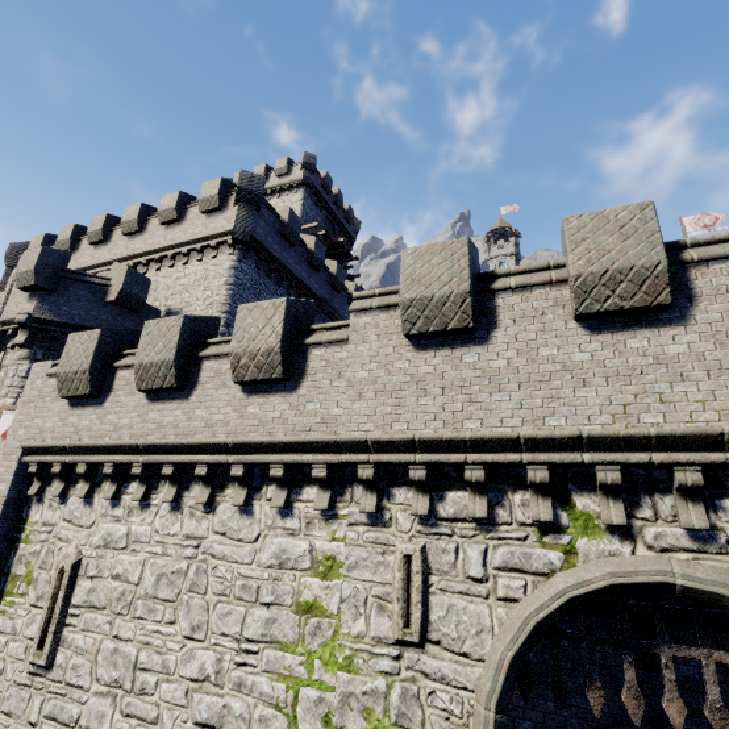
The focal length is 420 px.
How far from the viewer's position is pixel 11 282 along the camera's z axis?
20.1 meters

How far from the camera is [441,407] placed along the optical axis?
7532mm

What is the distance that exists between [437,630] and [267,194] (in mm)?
41193

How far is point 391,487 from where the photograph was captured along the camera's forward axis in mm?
7945

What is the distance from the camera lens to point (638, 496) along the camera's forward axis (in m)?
6.33

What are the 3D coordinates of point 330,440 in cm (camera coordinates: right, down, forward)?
(-64, 145, 820)

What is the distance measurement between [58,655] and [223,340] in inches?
313

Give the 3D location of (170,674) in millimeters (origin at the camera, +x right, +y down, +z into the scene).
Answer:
(-3819, 6106, 8588)

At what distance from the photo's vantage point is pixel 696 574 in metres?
5.61

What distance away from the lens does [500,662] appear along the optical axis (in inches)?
244

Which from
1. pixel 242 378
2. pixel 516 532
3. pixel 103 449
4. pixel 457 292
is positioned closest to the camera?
pixel 516 532

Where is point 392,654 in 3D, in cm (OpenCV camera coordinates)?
(47, 476, 703)

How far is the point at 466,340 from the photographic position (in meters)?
7.75

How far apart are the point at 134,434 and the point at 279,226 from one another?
55.1 feet

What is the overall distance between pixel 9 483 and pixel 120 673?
6.27 meters

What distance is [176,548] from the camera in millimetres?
9521

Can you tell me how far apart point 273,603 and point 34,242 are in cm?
3159

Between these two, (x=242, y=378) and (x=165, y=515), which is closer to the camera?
(x=242, y=378)

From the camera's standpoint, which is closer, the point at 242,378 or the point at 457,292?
the point at 457,292

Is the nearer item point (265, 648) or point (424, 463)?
point (424, 463)

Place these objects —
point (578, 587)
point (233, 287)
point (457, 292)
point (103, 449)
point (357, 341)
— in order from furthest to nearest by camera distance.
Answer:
point (233, 287) → point (103, 449) → point (357, 341) → point (457, 292) → point (578, 587)

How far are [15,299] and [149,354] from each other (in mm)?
14306

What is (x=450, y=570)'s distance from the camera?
23.2 feet
